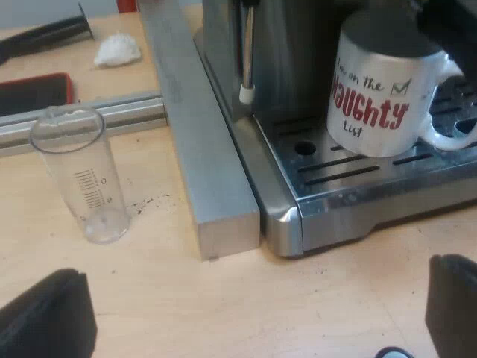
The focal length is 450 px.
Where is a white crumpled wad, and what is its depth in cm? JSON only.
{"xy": [117, 49], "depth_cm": 58.3}
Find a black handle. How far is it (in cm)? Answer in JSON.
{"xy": [45, 33], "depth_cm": 61.2}
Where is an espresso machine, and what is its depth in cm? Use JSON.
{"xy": [291, 45], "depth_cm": 38.0}
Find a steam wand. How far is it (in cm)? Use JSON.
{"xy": [247, 52], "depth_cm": 36.9}
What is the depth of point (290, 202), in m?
0.349
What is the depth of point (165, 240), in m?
0.394
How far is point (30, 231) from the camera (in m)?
0.405
